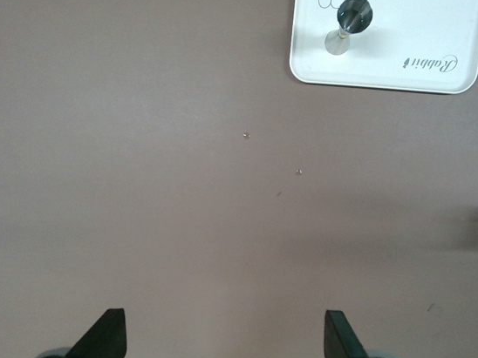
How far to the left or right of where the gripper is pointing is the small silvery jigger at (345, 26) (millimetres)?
146 millimetres right
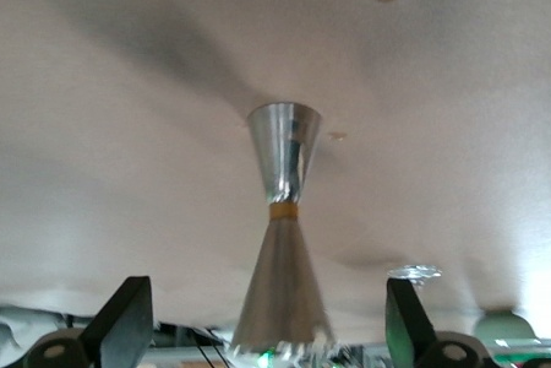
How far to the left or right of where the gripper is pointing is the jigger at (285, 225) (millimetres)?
5 millimetres right
